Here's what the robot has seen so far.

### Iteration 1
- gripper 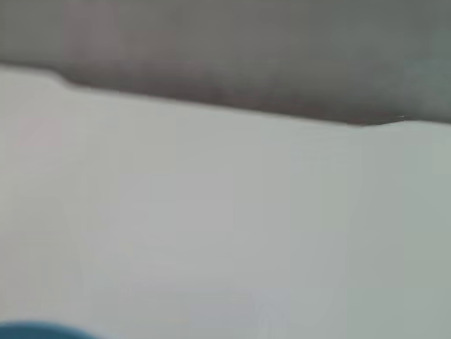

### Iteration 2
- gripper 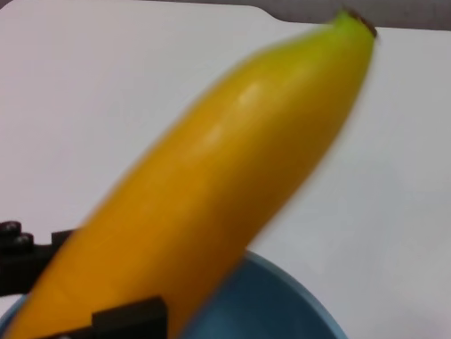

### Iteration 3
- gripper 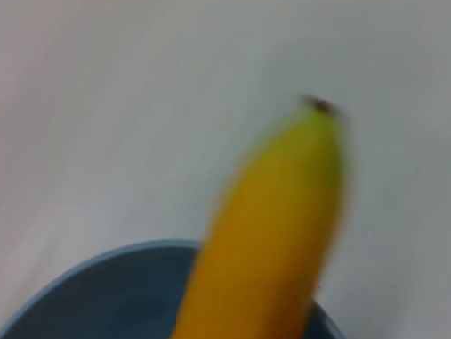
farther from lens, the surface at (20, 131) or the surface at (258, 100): The surface at (20, 131).
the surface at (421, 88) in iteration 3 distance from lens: 32.4 centimetres.
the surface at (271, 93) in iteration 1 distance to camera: 55.0 centimetres.
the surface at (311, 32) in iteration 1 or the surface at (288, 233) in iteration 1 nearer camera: The surface at (288, 233) in iteration 1.
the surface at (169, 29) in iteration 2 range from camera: 60.3 centimetres.
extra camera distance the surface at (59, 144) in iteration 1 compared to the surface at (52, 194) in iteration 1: 6.8 centimetres.
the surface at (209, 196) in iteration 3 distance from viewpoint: 33.7 centimetres.
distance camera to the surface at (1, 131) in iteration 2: 55.1 centimetres.
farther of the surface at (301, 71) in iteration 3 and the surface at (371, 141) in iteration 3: The surface at (301, 71) in iteration 3.
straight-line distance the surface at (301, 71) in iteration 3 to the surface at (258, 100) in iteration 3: 3.5 centimetres.
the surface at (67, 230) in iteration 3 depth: 36.2 centimetres.
